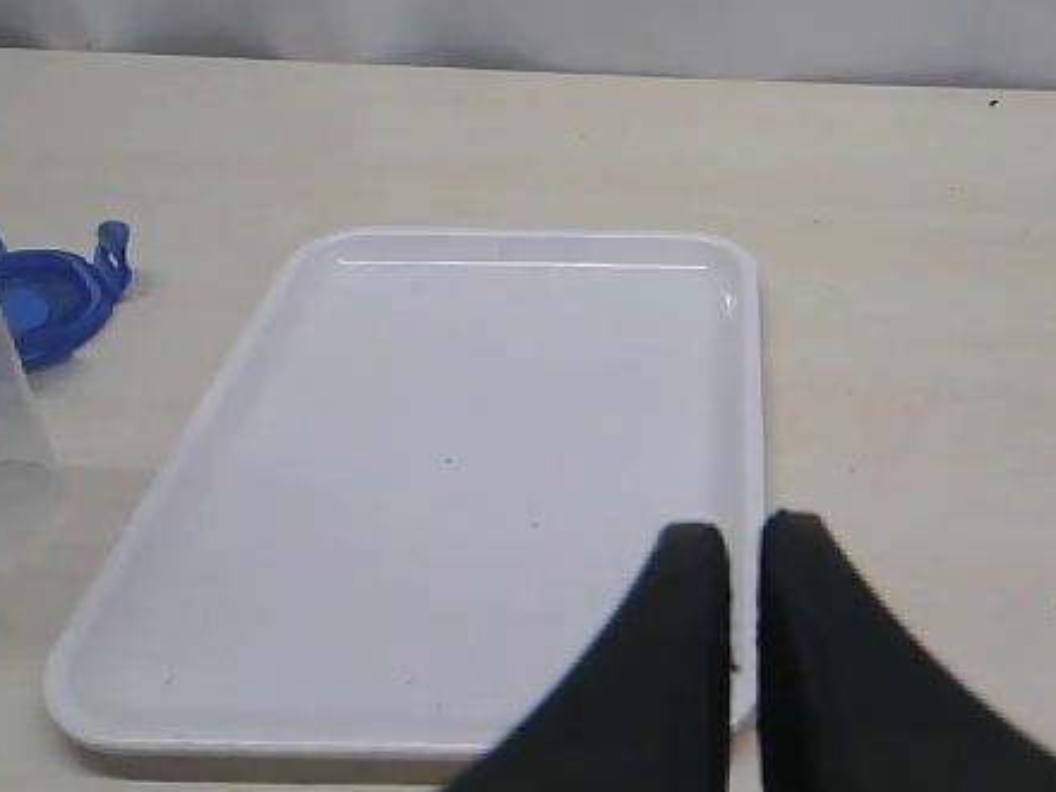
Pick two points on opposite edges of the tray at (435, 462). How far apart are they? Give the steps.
Actual span ≈ 20.0 cm
Edges: (150, 490), (764, 499)
Span in pixels = √((764 − 150)² + (499 − 490)²) = 614 px
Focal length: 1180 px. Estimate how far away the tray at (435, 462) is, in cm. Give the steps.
Distance from the camera = focal length × actual span / span in pixels = 1180 × 20.0 / 614 = 38.4 cm
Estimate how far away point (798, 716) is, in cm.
8.5
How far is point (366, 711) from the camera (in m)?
0.333
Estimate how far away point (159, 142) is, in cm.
64.4
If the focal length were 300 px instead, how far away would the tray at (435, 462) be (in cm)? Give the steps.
Distance from the camera = focal length × actual span / span in pixels = 300 × 20.0 / 614 = 9.8 cm
